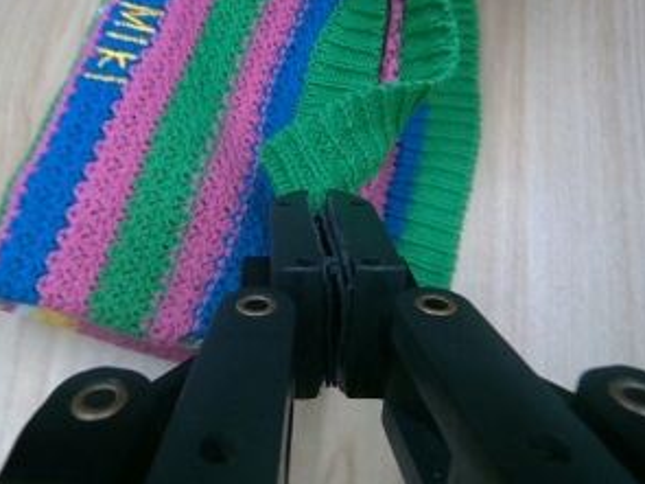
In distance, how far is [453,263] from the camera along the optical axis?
13.7cm

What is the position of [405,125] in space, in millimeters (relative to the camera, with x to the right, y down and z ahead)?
(25, -36, 150)

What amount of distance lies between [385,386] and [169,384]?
37 millimetres

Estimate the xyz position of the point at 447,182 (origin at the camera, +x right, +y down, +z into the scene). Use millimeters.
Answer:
(36, -17, 142)

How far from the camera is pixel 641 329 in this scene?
0.130 meters

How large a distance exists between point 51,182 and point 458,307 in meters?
0.101

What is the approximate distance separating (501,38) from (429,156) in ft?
0.196

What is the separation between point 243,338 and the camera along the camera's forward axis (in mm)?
69

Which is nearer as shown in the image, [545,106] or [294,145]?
[294,145]

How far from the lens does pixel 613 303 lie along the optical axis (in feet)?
0.436

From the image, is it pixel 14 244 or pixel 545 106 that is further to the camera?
pixel 545 106

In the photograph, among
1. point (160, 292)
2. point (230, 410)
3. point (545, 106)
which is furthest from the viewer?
point (545, 106)

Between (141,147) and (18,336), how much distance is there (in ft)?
0.233

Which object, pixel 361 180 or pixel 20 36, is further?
pixel 20 36

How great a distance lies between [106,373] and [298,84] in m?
0.110

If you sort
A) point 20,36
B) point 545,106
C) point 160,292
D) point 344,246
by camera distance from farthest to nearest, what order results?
point 20,36, point 545,106, point 160,292, point 344,246

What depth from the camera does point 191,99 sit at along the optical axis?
0.136 meters

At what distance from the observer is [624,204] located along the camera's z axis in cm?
14.3

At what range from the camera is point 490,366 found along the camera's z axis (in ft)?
0.211

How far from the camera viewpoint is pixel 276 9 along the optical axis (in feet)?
0.519

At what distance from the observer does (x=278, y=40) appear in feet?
0.502

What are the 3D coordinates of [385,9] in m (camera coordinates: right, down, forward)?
(0.021, -0.079, 0.162)
